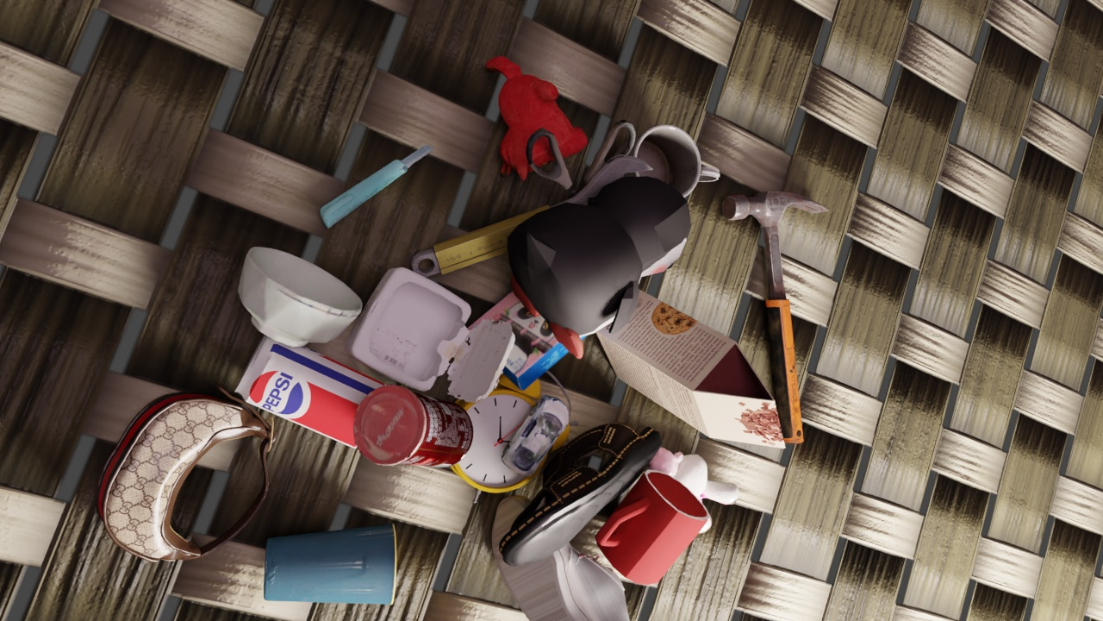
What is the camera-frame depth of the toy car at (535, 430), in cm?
82.0
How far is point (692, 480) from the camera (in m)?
0.917
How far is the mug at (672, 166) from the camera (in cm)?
90.3
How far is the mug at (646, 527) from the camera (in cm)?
86.4
